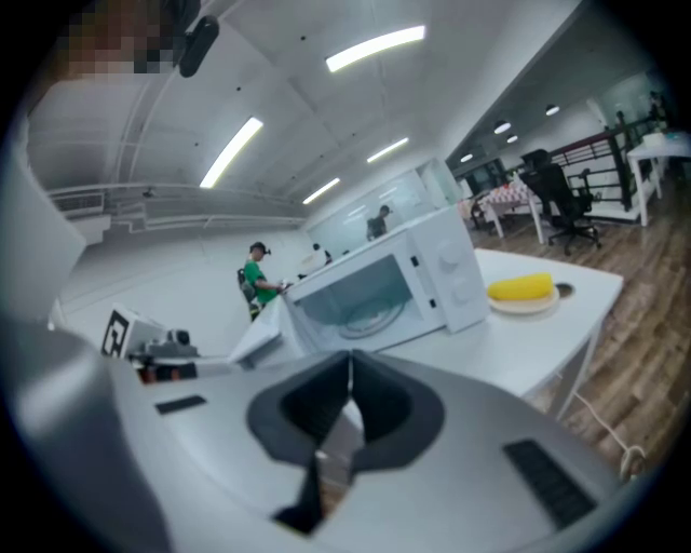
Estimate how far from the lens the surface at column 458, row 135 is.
2.813 metres.
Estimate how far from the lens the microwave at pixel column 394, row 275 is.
0.544 metres.
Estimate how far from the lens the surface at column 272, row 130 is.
2.335 metres.
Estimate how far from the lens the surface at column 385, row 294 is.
0.577 metres.
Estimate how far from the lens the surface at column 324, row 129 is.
3.008 metres.
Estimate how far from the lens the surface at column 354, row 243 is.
5.389 metres.
